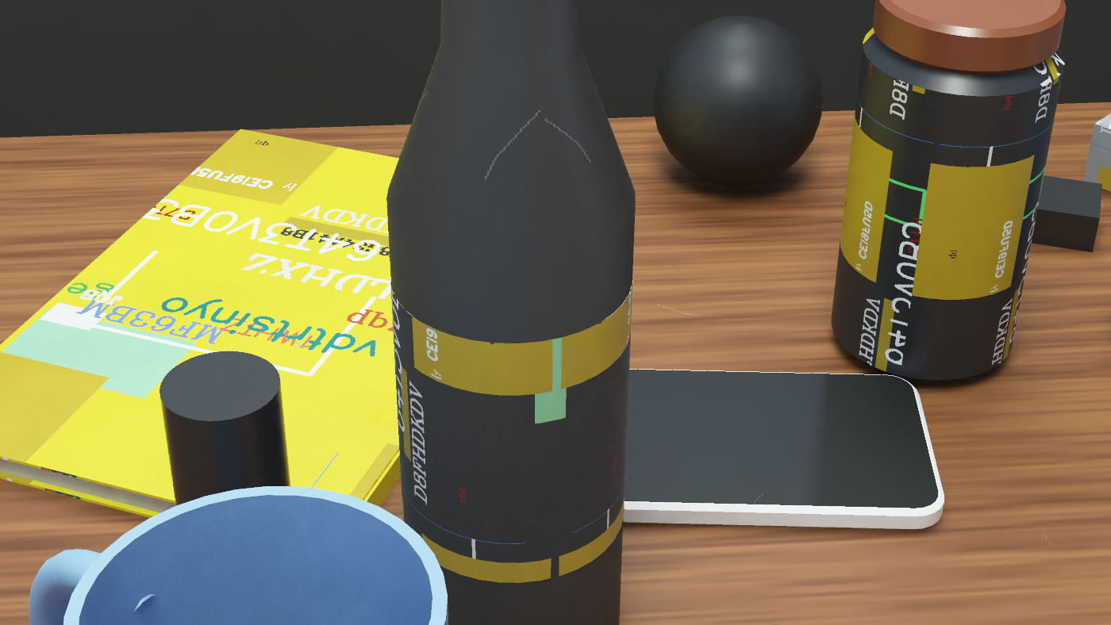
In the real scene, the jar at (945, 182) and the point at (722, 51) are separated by 14.8 centimetres, point to point.
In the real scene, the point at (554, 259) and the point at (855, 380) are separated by 21.1 centimetres, point to point.
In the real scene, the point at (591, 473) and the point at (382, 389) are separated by 14.8 centimetres, point to point.
